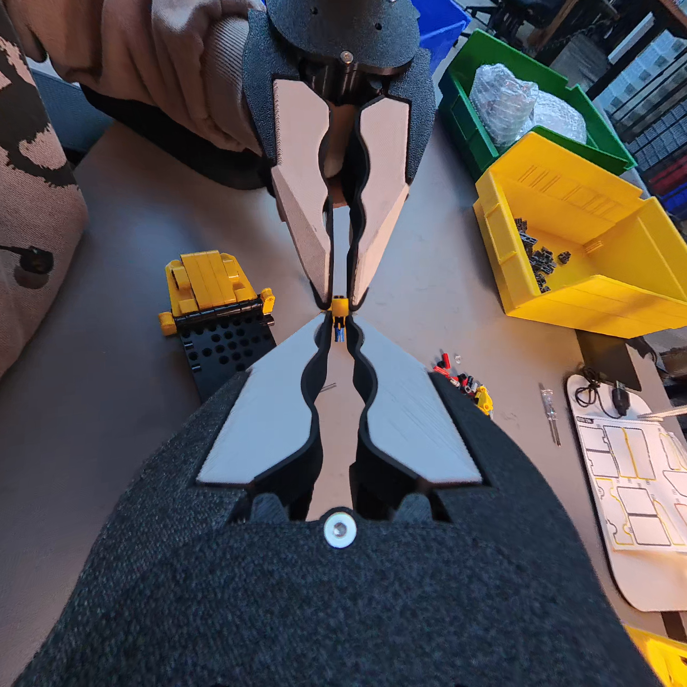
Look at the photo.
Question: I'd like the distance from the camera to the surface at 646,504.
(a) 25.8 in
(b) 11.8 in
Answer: (b)

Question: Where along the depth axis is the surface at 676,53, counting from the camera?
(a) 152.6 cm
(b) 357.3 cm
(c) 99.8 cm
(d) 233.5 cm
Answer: (b)

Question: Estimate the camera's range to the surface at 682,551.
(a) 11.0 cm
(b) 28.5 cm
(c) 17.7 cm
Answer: (b)

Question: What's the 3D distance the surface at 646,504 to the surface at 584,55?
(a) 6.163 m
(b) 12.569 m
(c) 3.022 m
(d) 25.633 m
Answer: (a)

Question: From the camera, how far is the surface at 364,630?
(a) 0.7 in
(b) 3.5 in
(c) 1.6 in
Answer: (c)

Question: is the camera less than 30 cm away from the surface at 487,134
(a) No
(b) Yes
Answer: (a)

